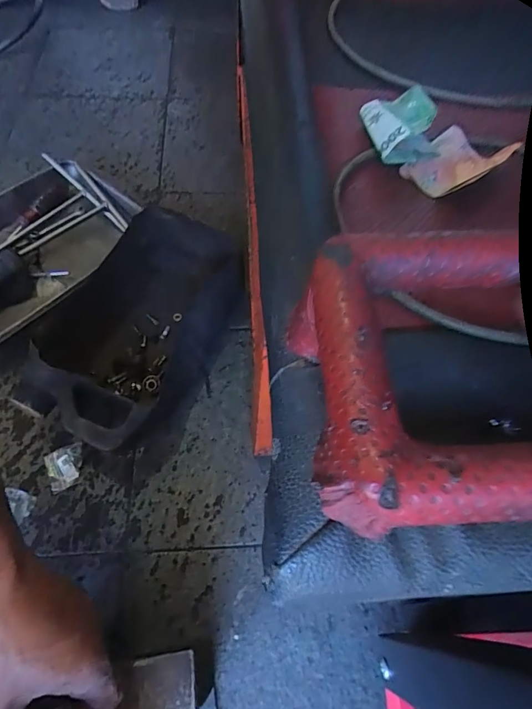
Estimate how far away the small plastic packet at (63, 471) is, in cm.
52.4
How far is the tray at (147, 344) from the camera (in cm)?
58.5
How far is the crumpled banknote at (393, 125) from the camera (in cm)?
30.8
